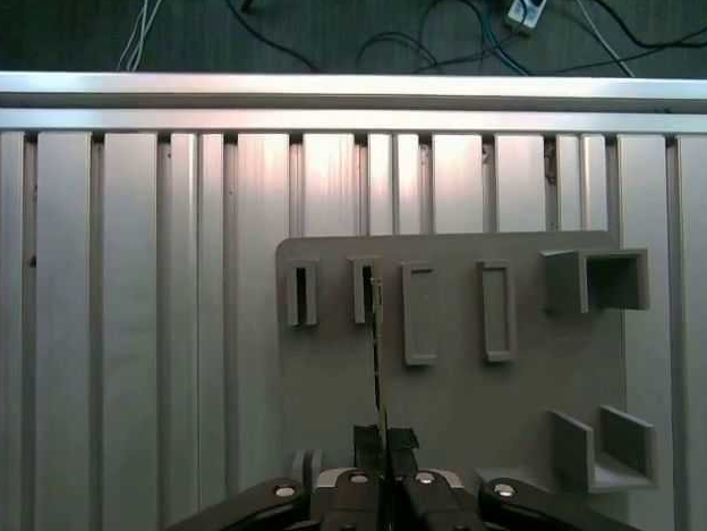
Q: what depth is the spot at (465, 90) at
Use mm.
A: 280 millimeters
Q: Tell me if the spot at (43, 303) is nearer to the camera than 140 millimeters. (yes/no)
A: No
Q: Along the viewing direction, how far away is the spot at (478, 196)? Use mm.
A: 278 millimeters
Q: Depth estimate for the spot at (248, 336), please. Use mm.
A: 268 millimeters
